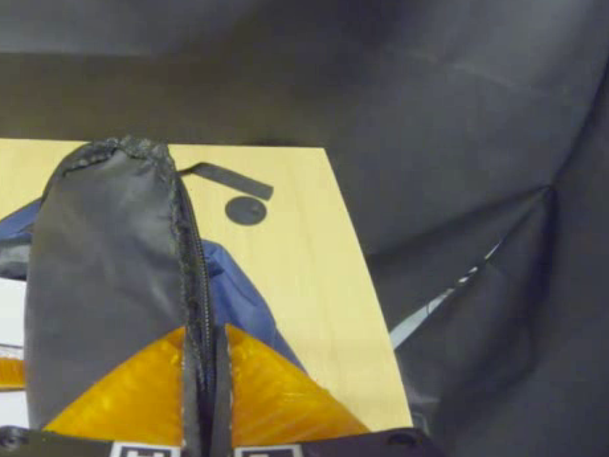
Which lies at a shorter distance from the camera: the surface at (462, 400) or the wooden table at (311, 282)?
The wooden table at (311, 282), I think.
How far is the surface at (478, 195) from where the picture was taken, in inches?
Around 32.7 in.
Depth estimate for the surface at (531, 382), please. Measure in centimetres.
It's roughly 78.4 cm from the lens.
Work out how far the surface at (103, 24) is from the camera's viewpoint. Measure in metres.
Roughly 0.475 m from the viewpoint.
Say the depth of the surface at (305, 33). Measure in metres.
That's 0.535 m.
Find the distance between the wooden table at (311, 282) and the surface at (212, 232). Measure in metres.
The distance is about 0.154 m.
